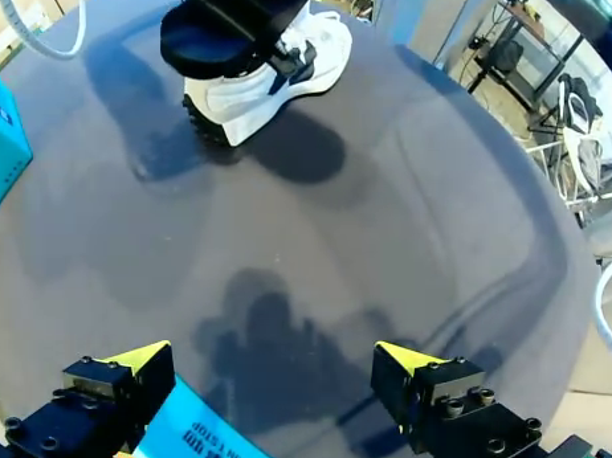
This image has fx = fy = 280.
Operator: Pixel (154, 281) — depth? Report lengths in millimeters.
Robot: Estimated at 274 mm.
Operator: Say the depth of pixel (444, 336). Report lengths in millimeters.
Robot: The camera is 292 mm from pixel (444, 336).
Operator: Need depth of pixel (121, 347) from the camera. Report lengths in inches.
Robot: The depth is 10 in.
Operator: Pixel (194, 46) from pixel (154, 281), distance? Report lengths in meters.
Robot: I get 0.24 m.
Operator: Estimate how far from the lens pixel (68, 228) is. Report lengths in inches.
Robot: Approximately 11 in.
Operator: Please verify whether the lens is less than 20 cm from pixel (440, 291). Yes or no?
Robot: no
